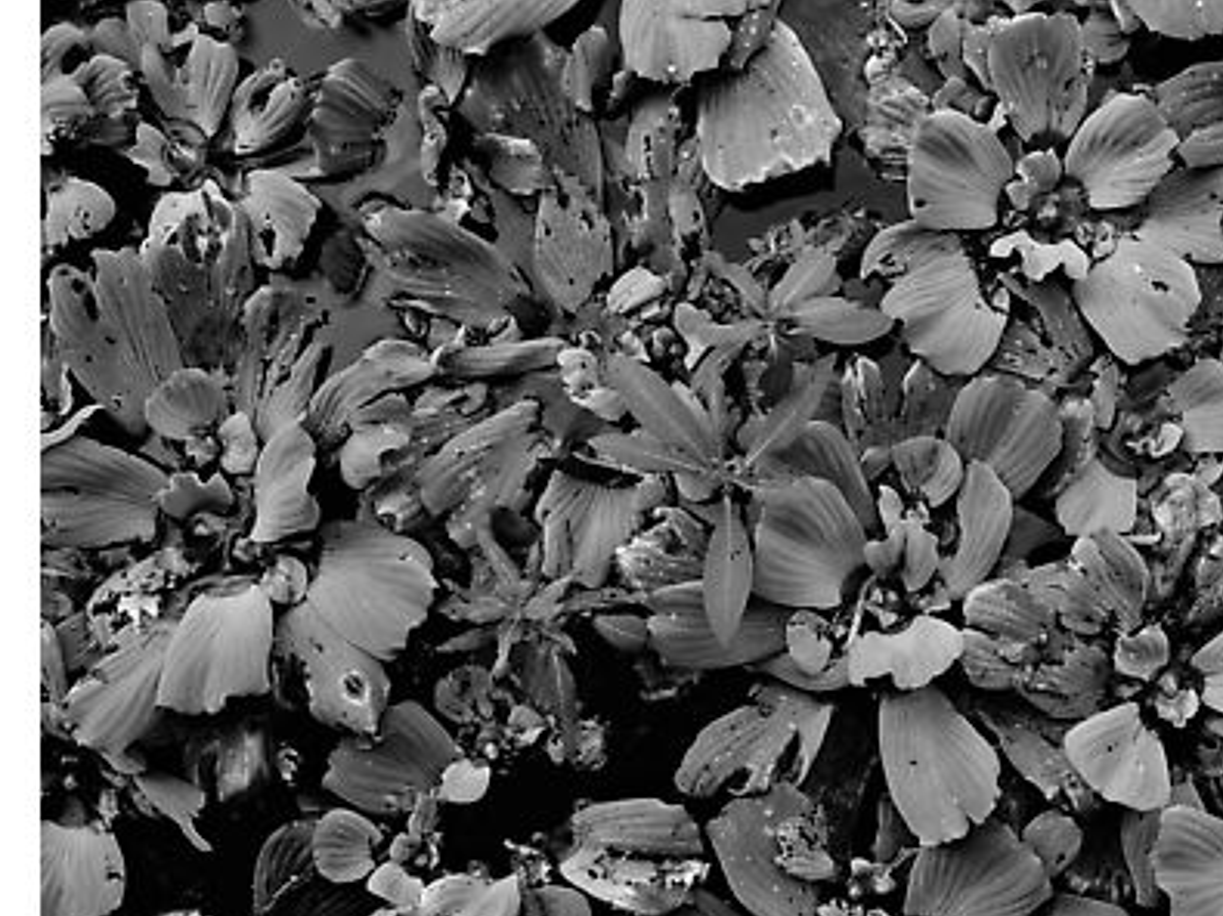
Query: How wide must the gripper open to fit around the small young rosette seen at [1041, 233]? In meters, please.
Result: 0.14
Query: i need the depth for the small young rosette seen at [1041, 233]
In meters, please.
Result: 1.25
